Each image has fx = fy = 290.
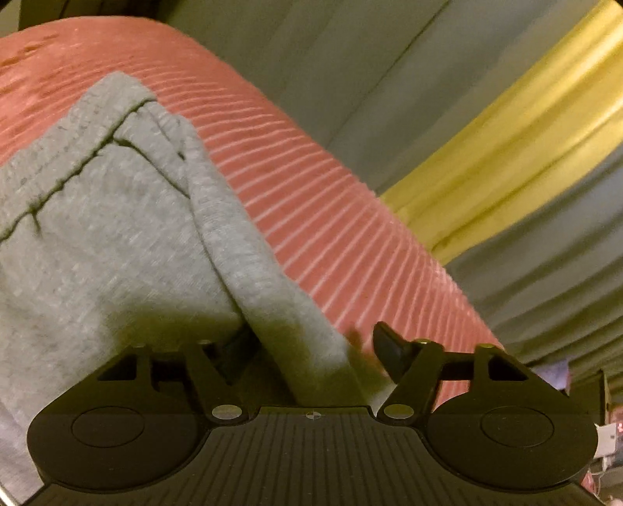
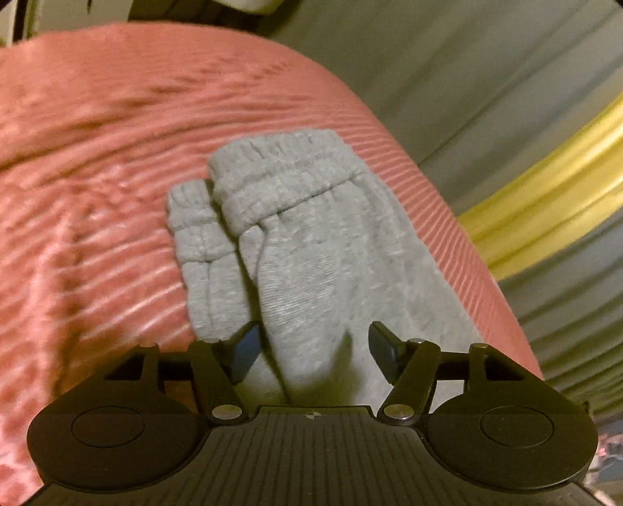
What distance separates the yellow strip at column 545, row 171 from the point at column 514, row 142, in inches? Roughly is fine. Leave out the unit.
6
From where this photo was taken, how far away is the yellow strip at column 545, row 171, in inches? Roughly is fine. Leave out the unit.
29
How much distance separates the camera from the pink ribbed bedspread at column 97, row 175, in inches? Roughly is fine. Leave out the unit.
6
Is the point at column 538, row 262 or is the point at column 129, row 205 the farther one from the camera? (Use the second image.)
point at column 538, row 262
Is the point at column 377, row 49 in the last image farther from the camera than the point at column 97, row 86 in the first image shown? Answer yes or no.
yes
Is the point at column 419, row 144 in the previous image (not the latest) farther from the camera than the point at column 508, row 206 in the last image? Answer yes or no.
no
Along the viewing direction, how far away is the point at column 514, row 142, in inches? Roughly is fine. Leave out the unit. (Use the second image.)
30
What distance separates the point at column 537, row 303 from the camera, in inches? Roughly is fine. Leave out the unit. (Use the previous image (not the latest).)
32
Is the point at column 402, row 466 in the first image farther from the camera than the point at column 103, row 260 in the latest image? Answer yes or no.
no
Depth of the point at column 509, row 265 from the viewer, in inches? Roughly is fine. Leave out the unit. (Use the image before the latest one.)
32
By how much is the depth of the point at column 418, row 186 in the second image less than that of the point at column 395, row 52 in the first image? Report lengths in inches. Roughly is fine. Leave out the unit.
7
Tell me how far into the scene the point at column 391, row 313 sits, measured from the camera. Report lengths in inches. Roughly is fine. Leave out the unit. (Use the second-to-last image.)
8
